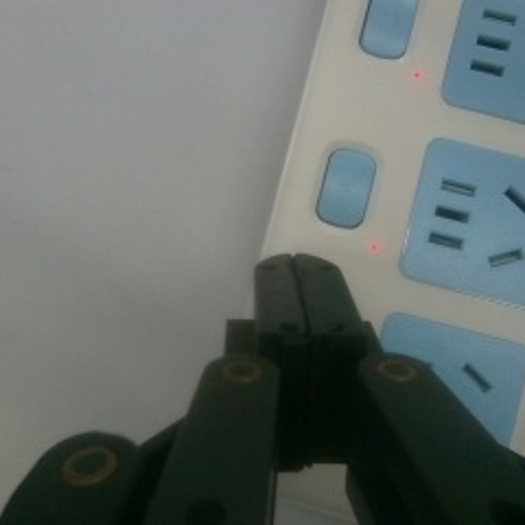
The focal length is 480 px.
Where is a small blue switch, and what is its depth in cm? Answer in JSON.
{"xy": [346, 180], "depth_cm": 11.2}
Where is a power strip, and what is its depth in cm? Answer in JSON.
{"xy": [440, 167], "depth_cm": 11.1}
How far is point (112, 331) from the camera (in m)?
0.141
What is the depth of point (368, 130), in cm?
11.3
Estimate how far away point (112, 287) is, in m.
0.141
